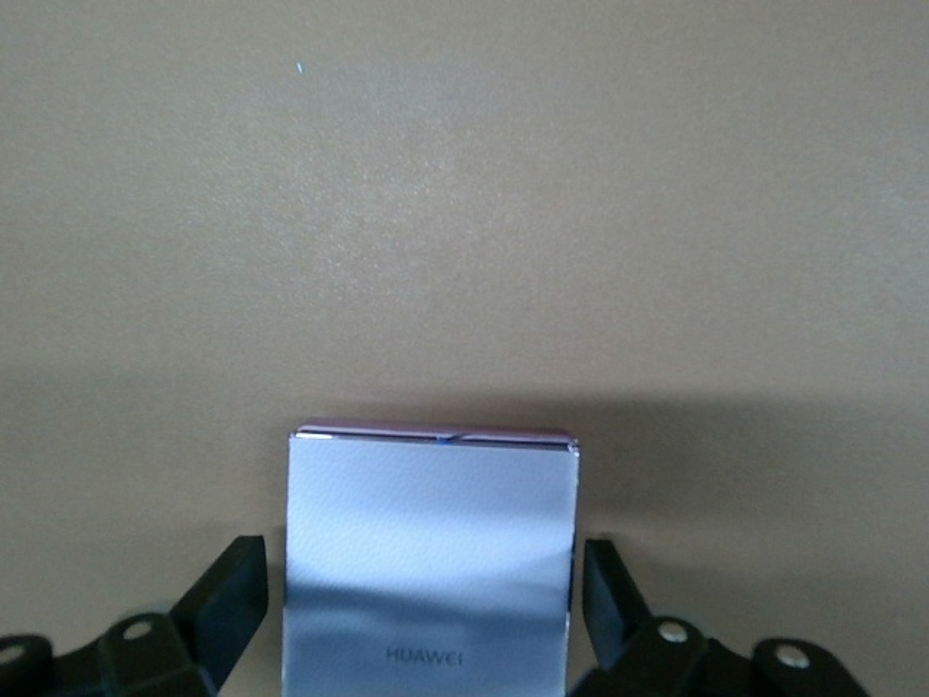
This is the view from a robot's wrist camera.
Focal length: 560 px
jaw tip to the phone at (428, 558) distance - 2.9 centimeters
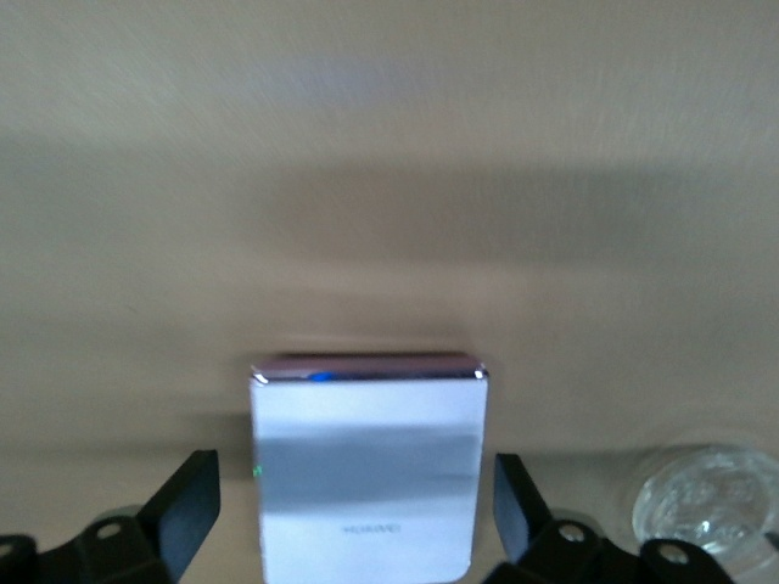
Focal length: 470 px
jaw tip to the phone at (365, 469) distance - 0.6 centimeters
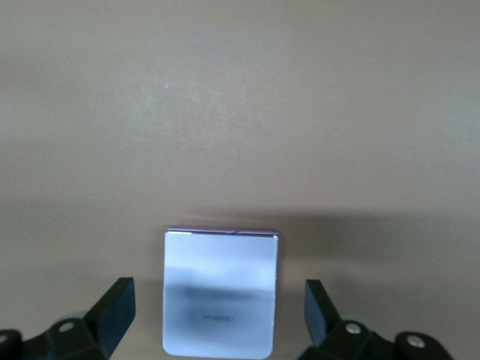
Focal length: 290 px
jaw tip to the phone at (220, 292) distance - 2.5 centimeters
